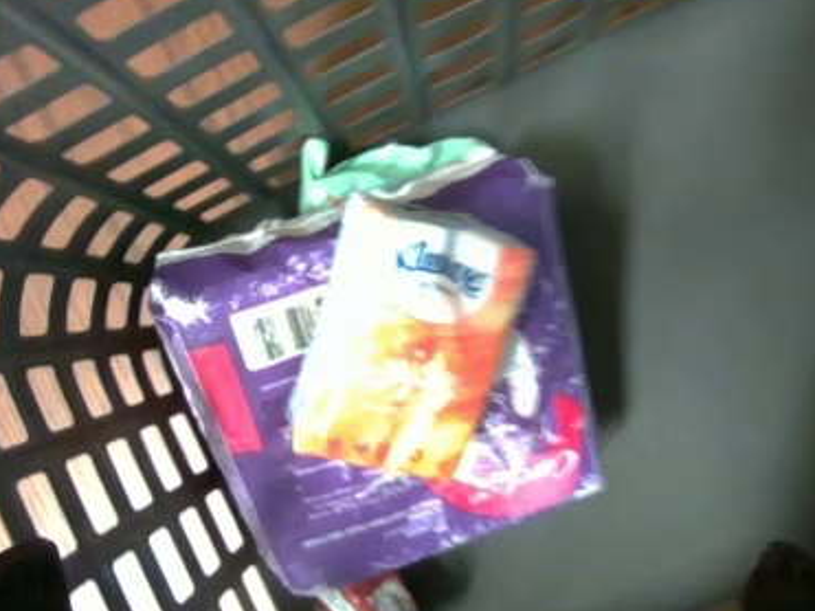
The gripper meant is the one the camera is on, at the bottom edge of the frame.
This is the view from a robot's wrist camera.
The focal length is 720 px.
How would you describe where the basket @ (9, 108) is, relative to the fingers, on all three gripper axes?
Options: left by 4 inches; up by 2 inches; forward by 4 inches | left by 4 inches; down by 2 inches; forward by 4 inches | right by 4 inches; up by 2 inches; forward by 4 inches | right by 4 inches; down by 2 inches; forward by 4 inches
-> left by 4 inches; up by 2 inches; forward by 4 inches
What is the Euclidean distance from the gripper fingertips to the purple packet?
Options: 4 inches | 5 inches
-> 5 inches
